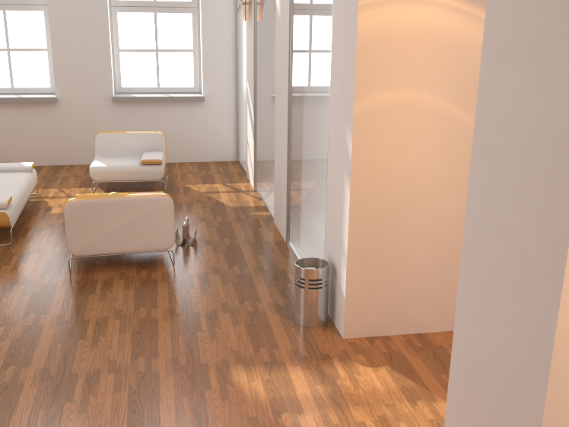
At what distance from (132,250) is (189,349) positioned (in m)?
1.63

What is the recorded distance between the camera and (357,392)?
398cm

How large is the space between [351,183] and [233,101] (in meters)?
6.21

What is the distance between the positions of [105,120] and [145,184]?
1.64 m

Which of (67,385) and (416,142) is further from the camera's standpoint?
(416,142)

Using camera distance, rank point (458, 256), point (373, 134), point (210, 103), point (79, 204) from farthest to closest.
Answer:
point (210, 103)
point (79, 204)
point (458, 256)
point (373, 134)

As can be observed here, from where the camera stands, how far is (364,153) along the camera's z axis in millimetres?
4324

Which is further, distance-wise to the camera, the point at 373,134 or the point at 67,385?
the point at 373,134

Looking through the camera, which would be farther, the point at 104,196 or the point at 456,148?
the point at 104,196

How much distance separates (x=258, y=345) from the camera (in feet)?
14.9

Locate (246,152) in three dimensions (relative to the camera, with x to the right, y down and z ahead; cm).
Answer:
(-52, -84, 937)

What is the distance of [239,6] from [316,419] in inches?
245

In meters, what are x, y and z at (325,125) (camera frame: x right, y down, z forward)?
(0.30, -0.65, 5.04)

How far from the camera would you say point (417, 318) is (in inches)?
186

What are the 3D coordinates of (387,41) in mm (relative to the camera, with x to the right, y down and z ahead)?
(629, -1048, 4156)

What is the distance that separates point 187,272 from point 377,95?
249 cm

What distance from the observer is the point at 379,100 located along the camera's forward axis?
4.25m

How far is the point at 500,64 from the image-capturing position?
2.42 metres

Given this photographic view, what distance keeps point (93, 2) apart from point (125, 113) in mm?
1582

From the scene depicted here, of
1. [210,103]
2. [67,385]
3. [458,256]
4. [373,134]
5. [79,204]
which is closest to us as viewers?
[67,385]

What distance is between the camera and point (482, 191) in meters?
2.58

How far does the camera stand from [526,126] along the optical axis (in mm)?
2264

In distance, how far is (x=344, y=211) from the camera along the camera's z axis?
4.51 metres
